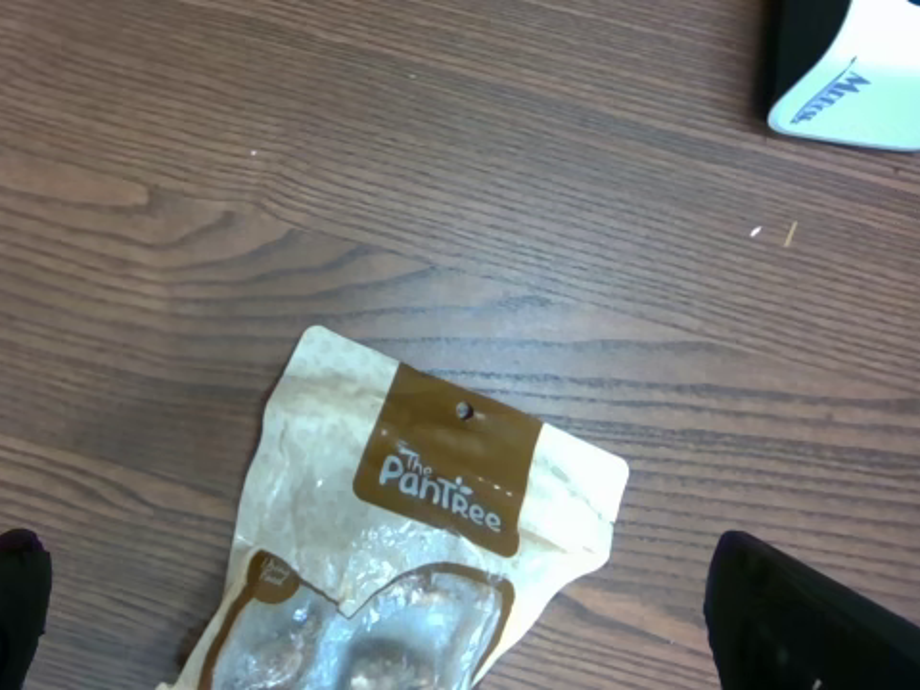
To center the gripper on the white scanner at <886, 77>, go left or right? -> Right.
Does the brown-and-cream pouch at <414, 518> appear on the left or right relative to the tool tip? -> Right.
Figure out if the end effector must move up or down in its own image frame to point at the white scanner at <886, 77>. -> Up.
If the end effector travels 8cm straight along where it's pointed, does it stop short of the brown-and-cream pouch at <414, 518>? -> Yes.
Tell me how much farther the gripper must advance to line up with the white scanner at <886, 77>. Answer in centimeters. -> 19.9cm.
